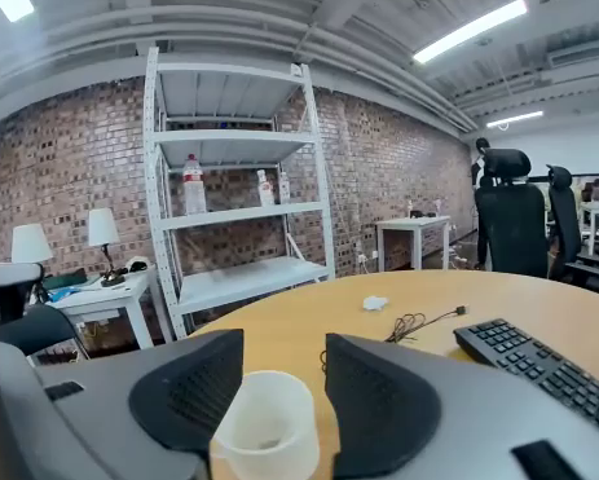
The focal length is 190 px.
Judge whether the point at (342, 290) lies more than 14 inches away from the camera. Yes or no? Yes.
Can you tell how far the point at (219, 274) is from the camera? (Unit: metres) Approx. 1.315 metres.
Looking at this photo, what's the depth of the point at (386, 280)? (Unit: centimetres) Approx. 57.3 centimetres.
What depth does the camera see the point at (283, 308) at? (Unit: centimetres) Approx. 48.3 centimetres.
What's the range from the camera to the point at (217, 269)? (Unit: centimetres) Approx. 149.8 centimetres.
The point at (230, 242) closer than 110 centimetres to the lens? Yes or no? No.
